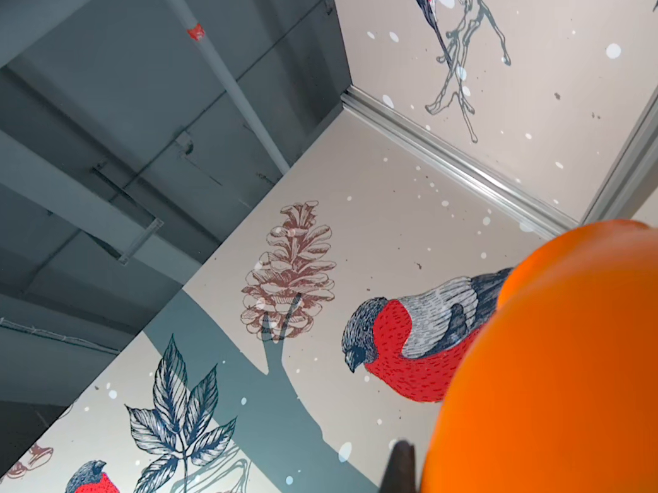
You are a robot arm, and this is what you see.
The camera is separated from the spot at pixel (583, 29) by 0.397 m.
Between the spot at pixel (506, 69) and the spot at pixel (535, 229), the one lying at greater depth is the spot at pixel (535, 229).
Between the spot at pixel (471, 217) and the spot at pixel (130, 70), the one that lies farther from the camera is the spot at pixel (130, 70).
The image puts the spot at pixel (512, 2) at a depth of 0.443 m.
